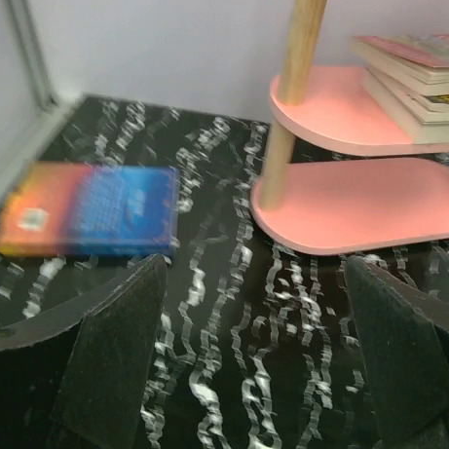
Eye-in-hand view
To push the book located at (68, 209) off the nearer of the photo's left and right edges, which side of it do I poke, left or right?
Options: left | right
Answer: right
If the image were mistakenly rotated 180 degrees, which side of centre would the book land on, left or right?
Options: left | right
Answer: right
